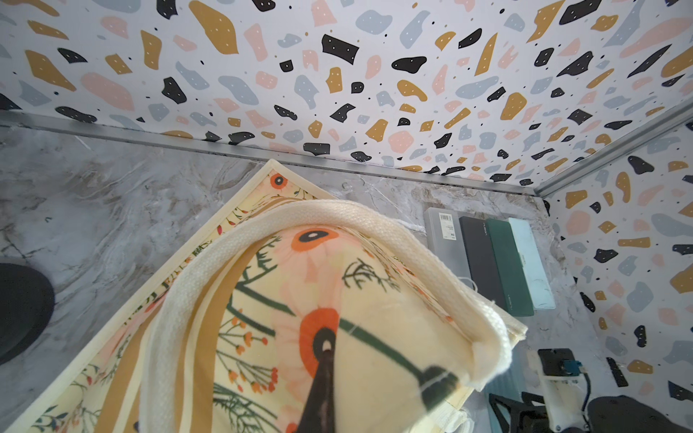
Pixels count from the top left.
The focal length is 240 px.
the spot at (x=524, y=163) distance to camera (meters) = 0.607
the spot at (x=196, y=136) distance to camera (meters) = 0.446
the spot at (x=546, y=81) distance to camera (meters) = 0.407
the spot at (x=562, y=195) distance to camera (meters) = 0.691
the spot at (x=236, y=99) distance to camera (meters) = 0.391
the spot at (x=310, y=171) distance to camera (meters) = 0.479
